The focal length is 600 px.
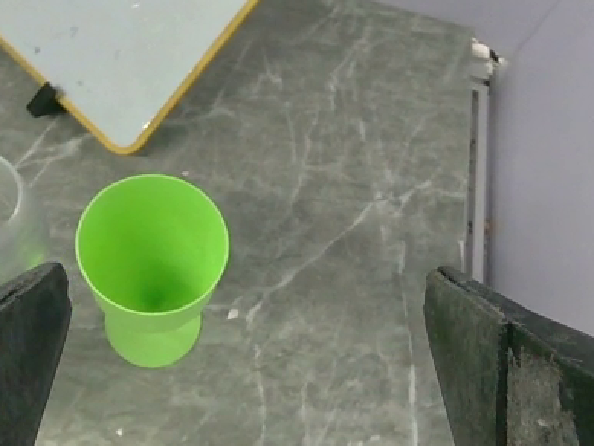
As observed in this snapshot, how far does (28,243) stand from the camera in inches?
12.72

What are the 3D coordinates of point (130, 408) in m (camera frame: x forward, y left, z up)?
(0.446, 0.124, -0.138)

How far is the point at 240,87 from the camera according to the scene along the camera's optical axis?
581 millimetres

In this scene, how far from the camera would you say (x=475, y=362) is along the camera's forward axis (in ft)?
0.389

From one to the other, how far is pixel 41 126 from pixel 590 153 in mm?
465

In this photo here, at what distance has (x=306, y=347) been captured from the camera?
0.493m

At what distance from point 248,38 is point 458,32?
0.242m

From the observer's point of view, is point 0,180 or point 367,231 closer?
point 0,180

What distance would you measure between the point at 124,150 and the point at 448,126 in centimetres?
32.4

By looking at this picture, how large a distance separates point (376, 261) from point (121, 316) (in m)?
0.270

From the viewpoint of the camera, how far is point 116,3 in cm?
49.4

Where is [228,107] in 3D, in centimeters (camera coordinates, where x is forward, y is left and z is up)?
(56.9, 6.6, 11.0)

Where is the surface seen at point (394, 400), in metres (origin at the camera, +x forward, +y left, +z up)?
(0.492, -0.078, -0.143)

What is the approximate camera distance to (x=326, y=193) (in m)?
0.555

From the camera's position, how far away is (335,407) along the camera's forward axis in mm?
480

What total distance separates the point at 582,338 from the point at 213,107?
0.498 metres

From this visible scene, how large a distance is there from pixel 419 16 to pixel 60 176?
0.425m

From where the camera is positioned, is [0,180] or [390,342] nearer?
[0,180]

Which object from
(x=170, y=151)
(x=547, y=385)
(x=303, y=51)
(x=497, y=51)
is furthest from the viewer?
(x=497, y=51)

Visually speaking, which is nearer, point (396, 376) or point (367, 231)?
point (396, 376)

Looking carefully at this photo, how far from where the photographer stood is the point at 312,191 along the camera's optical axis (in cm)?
55.3

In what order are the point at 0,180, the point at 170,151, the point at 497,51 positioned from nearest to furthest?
the point at 0,180, the point at 170,151, the point at 497,51

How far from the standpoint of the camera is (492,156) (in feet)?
2.103
